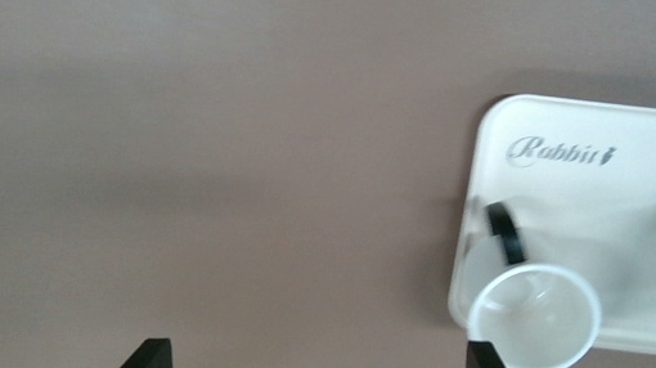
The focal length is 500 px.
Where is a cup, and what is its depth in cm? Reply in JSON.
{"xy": [535, 309], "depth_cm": 45.7}
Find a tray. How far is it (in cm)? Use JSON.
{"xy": [607, 185], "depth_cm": 42.4}
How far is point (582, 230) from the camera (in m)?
0.438
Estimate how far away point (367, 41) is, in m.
0.406
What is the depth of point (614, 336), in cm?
46.4
